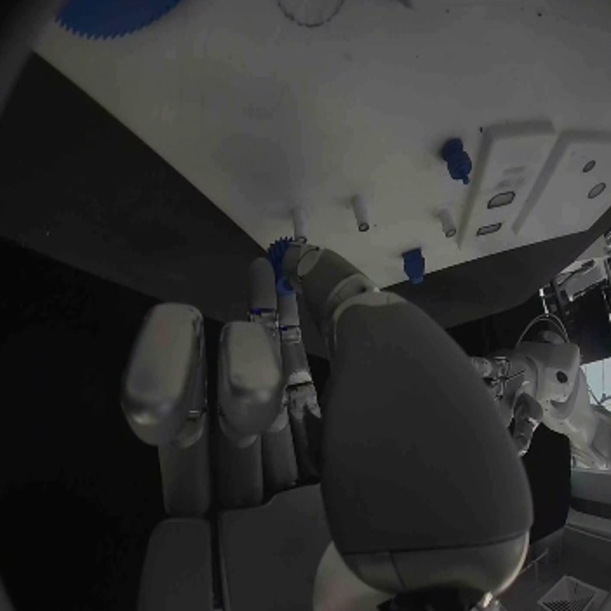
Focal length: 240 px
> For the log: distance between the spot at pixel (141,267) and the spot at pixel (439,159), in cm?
~22.3 cm
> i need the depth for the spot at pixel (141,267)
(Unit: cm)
Depth: 16.9 cm.
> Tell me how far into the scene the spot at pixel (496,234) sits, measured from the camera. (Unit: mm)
179 mm.
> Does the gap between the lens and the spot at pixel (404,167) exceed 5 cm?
Yep
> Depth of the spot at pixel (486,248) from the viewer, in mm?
Maybe 205 mm.
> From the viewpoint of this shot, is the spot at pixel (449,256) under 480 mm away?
Yep
